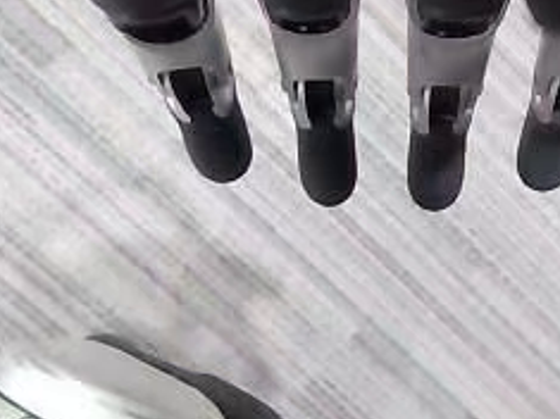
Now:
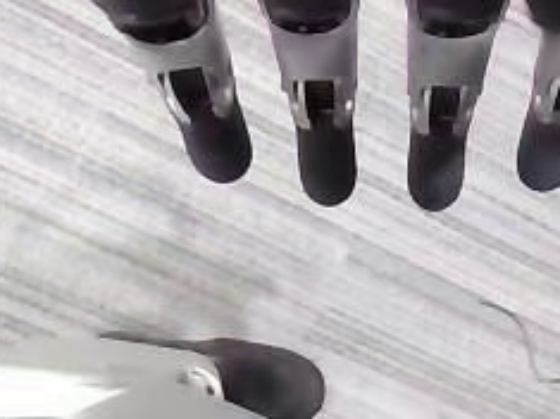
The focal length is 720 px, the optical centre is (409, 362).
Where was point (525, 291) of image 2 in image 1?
[513, 418]
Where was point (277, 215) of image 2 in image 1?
[301, 277]
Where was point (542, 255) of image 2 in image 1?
[539, 389]
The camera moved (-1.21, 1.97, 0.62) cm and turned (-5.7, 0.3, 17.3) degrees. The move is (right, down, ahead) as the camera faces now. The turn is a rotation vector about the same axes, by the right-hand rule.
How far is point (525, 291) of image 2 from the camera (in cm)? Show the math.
Same point in image 1: (513, 418)
Lens distortion: small
With the camera's turn undone = (513, 418) rotated by (5.7, -0.3, -17.3) degrees = (510, 314)
Disparity in y = 314 - 291 = 23 px
Pixels from centre = 314 - 362 = -48 px
Depth = (focal length * move down - pixels from centre * move ahead) / disparity = (720 * 1.97 - (-48) * 0.62) / 23 = (1418.4 - (-29.76)) / 23 = 1448.16 / 23 = 63.0 cm
